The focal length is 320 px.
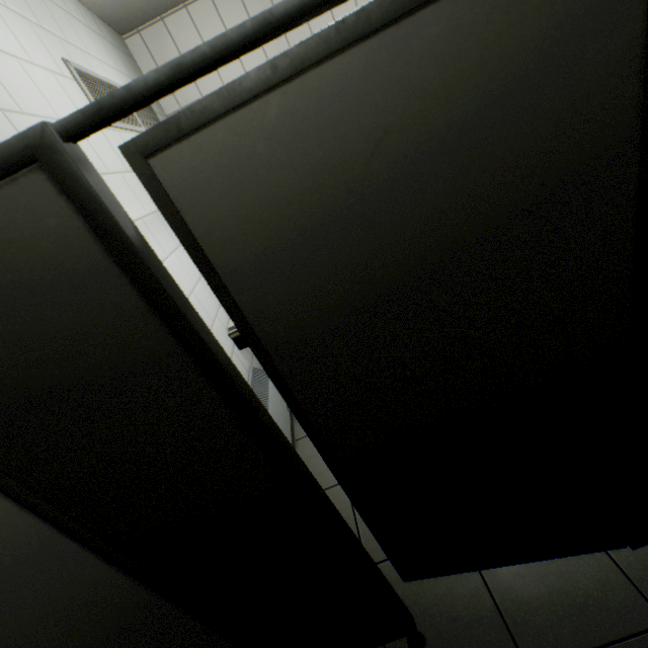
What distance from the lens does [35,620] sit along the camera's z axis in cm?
59

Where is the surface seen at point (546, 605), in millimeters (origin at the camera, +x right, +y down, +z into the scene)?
(877, 1113, 1278)

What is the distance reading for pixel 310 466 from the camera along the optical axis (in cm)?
229

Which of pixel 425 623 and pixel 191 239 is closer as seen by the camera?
pixel 191 239

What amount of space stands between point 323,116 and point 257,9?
3748mm

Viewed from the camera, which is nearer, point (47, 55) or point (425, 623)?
point (425, 623)

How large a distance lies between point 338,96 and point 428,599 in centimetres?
189

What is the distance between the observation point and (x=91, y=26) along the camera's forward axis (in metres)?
2.39

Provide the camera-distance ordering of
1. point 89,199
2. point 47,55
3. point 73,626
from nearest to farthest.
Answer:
point 89,199, point 73,626, point 47,55

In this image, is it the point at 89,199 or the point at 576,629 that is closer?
the point at 89,199

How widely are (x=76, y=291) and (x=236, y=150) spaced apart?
347mm

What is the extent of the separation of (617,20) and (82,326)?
930mm

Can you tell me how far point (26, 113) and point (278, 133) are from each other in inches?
56.6

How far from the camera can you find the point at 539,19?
466 millimetres

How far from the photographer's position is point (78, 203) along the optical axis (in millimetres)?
448

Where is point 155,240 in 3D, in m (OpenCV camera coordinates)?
(-0.98, -0.49, 1.89)

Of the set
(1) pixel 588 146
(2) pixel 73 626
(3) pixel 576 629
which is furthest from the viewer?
(3) pixel 576 629

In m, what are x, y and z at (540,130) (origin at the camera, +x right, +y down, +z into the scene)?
(0.36, -0.32, 0.53)

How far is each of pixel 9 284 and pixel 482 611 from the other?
1.89 m

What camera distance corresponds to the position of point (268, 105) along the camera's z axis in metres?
0.53

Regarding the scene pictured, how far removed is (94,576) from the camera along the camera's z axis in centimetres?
72

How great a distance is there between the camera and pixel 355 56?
0.49 m

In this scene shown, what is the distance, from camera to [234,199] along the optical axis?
0.60 metres
